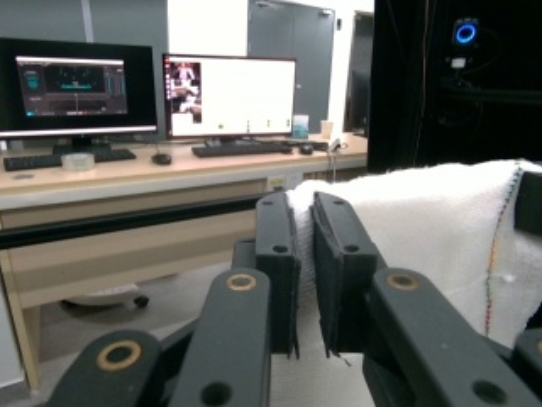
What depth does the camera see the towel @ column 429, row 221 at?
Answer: 0.12 meters
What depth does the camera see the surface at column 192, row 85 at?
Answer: 1.52 meters
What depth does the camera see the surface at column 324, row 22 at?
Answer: 4.50 meters
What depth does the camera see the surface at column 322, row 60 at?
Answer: 4.63 meters
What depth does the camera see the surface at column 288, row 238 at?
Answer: 0.08 meters
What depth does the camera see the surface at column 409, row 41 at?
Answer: 1.22 meters
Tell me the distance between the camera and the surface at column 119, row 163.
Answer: 1.31 meters
